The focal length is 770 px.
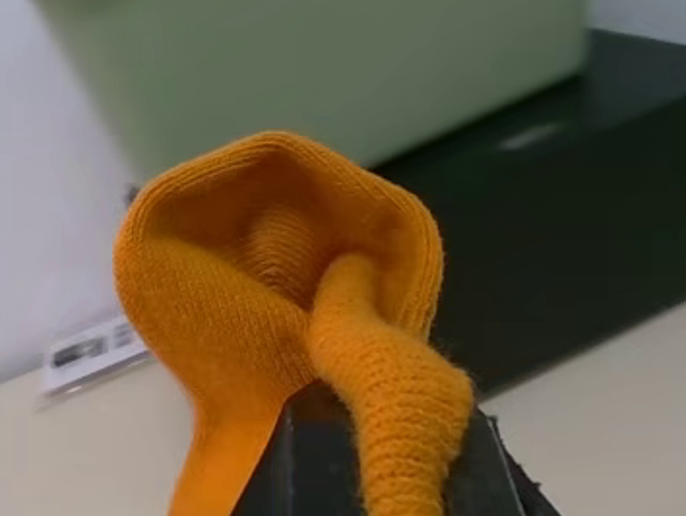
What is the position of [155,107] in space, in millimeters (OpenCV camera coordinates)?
(-80, -63, 328)

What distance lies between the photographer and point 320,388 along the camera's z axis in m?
0.084

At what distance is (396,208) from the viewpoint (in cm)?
10.1

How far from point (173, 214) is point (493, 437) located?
5.0cm

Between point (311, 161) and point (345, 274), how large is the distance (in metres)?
0.015

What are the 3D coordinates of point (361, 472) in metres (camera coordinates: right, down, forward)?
(0.002, 0.018, 0.065)

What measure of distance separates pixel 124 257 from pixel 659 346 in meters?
0.361

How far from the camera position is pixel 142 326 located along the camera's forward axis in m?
0.100

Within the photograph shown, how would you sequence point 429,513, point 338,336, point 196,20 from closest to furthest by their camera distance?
point 429,513 → point 338,336 → point 196,20

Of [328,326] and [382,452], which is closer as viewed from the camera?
[382,452]

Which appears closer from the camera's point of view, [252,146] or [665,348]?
[252,146]

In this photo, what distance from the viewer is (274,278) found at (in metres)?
0.105

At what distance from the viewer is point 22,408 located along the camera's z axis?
57.8 cm

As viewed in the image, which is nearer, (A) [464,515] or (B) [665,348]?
(A) [464,515]

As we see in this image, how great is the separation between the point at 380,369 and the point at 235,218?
1.51 inches

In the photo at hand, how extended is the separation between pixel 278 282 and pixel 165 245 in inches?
0.64

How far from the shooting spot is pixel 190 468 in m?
0.110

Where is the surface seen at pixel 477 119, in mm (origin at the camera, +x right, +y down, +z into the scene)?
(67, -69, 399)

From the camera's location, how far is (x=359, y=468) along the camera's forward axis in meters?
0.066

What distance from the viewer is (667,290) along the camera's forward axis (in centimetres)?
40.2

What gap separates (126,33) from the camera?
31.0 centimetres

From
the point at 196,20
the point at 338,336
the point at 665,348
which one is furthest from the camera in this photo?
the point at 665,348
